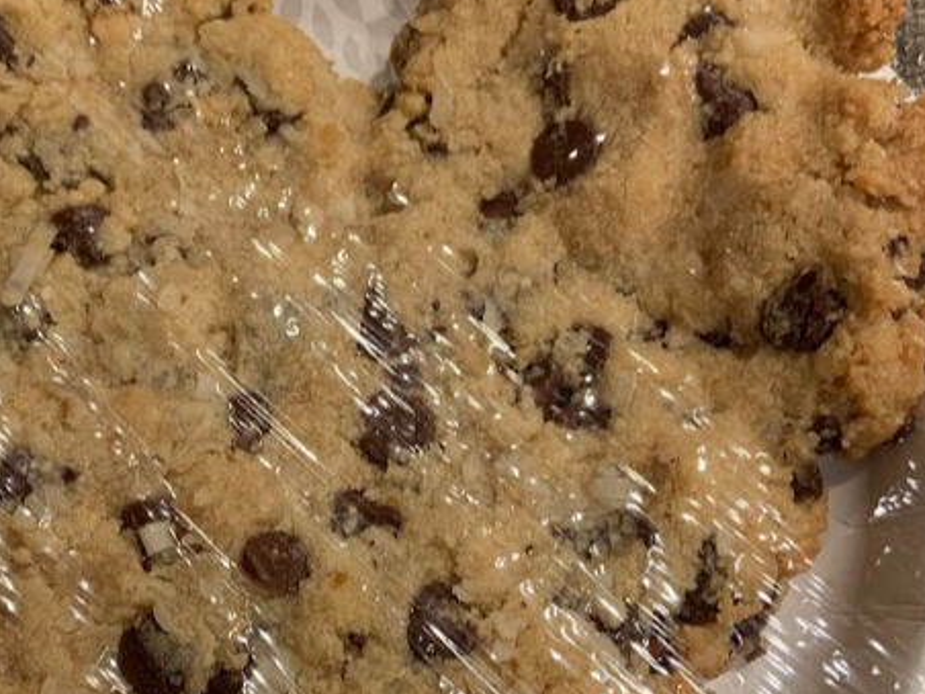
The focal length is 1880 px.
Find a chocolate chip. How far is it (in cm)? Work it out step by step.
Location: (571, 379)
Endpoints: (565, 428), (580, 324)
Size in the image = √((580 - 565)² + (428 - 324)²) = 105 px
Real size ≈ 1.6 cm
Depth = focal length × real size / size in the image = 1880 × 1.6 / 105 = 28.6 cm
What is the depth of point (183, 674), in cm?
27.4
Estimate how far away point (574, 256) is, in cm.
29.3
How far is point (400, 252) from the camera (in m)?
0.293
